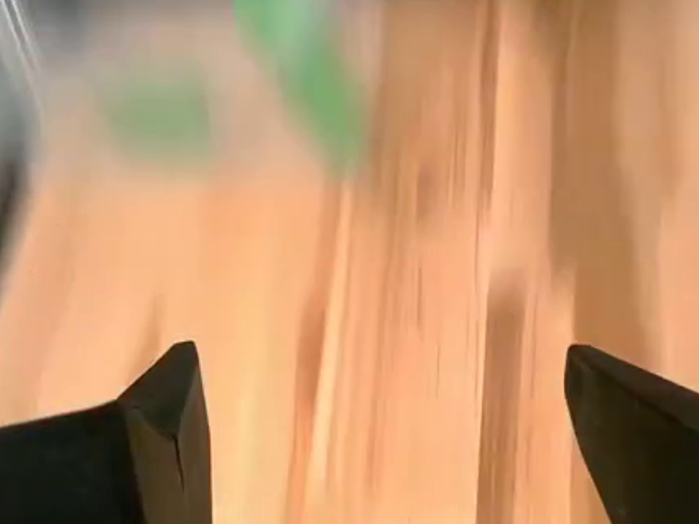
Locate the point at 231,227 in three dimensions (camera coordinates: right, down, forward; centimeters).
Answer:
(-7.2, -2.1, 33.9)

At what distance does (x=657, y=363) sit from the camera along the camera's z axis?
24.6 centimetres

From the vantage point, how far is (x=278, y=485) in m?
0.280

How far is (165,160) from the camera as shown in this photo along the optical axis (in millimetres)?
371

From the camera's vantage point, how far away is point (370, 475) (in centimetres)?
26.8

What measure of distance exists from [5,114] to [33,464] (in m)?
0.456

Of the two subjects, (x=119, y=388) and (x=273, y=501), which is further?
(x=119, y=388)

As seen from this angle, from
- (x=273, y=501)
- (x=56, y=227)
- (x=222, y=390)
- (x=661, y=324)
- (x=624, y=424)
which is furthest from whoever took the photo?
(x=56, y=227)

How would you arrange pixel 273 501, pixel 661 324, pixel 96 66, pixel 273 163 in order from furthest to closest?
pixel 96 66
pixel 273 163
pixel 273 501
pixel 661 324

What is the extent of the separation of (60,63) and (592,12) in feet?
1.240

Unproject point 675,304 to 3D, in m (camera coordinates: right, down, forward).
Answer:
(0.164, 0.021, 0.252)

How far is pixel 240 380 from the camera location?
0.305m

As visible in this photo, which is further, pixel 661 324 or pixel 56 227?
pixel 56 227

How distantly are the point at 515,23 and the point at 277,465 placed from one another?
29.8 centimetres

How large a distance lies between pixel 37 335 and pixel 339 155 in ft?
0.728

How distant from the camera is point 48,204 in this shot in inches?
15.23

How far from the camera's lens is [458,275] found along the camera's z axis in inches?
11.38

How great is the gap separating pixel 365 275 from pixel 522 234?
0.295ft

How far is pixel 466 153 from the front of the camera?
311mm

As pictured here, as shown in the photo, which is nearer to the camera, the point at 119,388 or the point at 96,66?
the point at 119,388

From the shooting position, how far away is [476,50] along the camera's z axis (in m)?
0.332

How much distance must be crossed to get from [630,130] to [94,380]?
0.344m

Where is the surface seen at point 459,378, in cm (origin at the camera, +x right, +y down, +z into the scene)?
(5.7, 6.0, 27.1)
